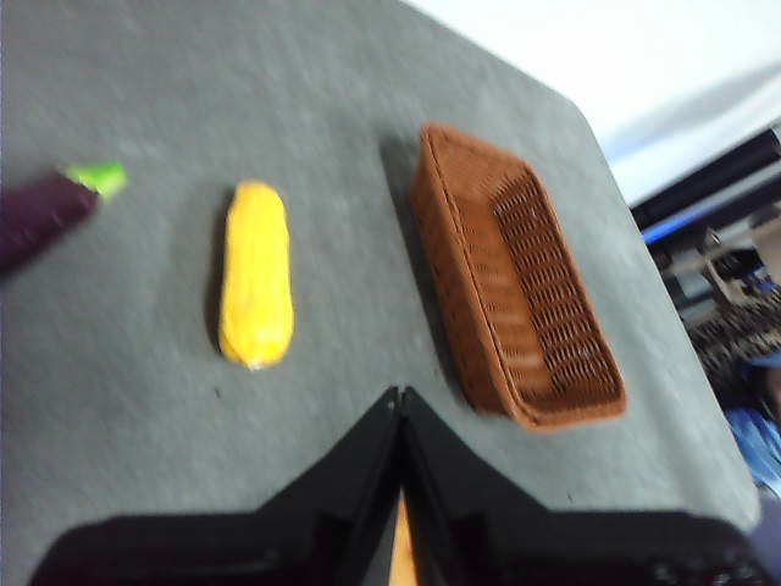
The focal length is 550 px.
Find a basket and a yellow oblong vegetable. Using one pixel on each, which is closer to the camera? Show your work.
Basket: pixel (532, 359), depth ~ 55.1 cm
Yellow oblong vegetable: pixel (256, 311), depth ~ 31.7 cm
Compare the depths: 31.7 < 55.1
Closer to the camera: yellow oblong vegetable
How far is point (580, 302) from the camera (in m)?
0.56
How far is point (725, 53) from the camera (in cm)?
108.8
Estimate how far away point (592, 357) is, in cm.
54.0
